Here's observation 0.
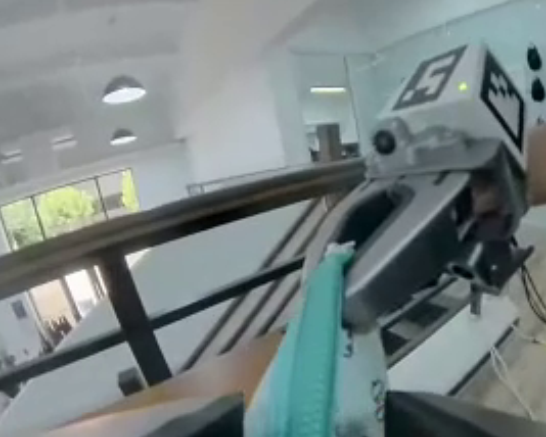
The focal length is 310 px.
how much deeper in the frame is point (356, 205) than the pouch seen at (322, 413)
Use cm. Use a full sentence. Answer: The depth of point (356, 205) minus the depth of the pouch seen at (322, 413) comes out to 10.5 cm.
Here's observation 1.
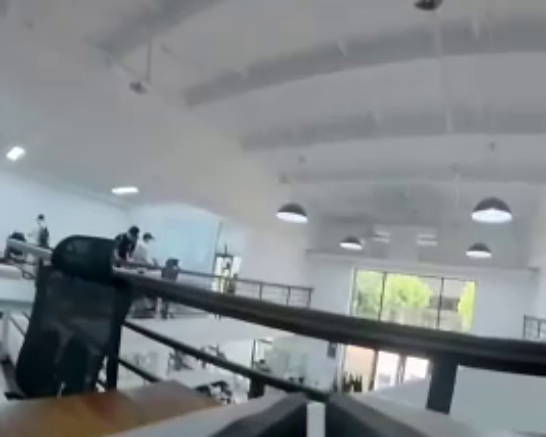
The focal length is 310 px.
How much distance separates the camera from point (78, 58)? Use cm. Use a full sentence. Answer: Point (78, 58) lies at roughly 355.3 cm from the camera.
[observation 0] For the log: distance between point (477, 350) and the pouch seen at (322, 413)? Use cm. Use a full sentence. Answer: Point (477, 350) and the pouch seen at (322, 413) are 150.0 cm apart.
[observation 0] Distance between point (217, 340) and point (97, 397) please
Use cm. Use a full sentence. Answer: The Euclidean distance from point (217, 340) to point (97, 397) measures 96.7 cm.
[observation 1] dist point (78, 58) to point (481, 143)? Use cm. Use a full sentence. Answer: The distance from point (78, 58) to point (481, 143) is 574.8 cm.
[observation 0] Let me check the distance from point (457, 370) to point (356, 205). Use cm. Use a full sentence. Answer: Going straight from point (457, 370) to point (356, 205) covers 133.3 cm.
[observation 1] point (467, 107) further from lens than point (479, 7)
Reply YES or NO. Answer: YES
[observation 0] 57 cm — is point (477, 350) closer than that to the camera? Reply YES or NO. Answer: NO
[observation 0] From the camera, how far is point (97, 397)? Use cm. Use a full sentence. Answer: The distance from the camera to point (97, 397) is 181.7 cm.
